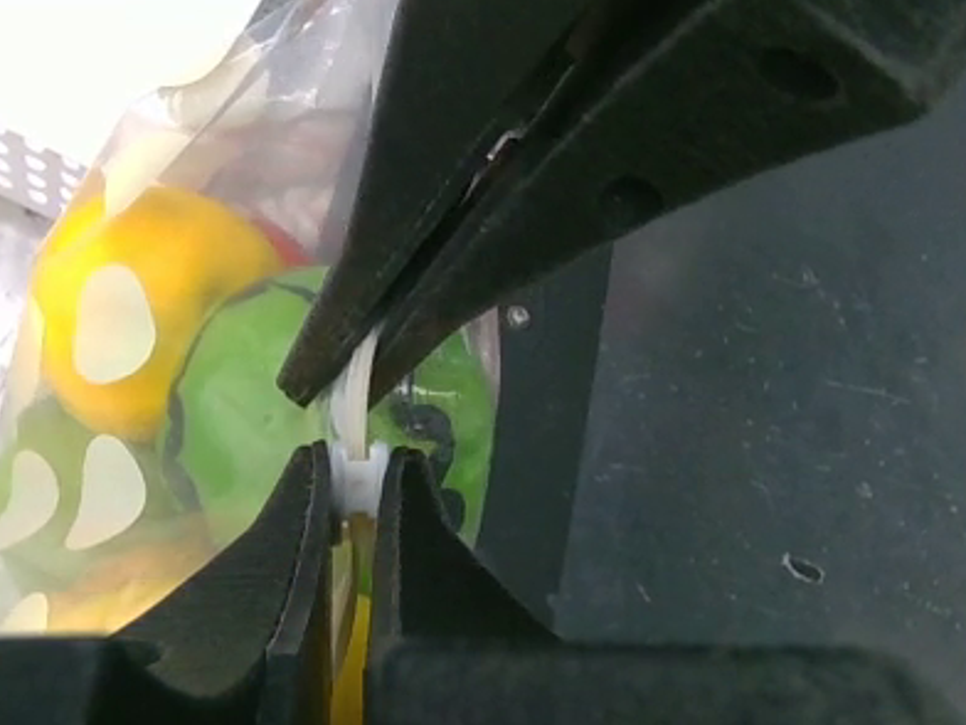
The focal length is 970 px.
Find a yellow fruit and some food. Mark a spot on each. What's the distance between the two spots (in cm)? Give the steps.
Yellow fruit: at (124, 284), depth ≈ 22.2 cm
Food: at (75, 496), depth ≈ 22.1 cm
Difference in the image plane ≈ 5.0 cm
Depth difference = 22.2 - 22.1 = 0.1 cm
Total distance = sqrt(difference in the image plane^2 + depth difference^2) = sqrt(5.0^2 + 0.1^2) = 5.0 cm
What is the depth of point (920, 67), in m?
0.081
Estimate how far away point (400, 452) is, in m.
0.141
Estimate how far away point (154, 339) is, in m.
0.214
